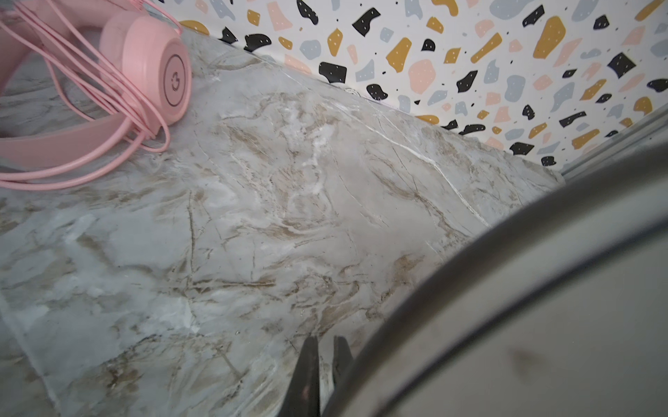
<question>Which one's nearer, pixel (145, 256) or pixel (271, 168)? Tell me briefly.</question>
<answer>Closer: pixel (145, 256)</answer>
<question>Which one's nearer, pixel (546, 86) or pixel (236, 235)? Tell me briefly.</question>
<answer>Closer: pixel (236, 235)</answer>
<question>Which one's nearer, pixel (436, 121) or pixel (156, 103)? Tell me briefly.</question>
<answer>Closer: pixel (156, 103)</answer>
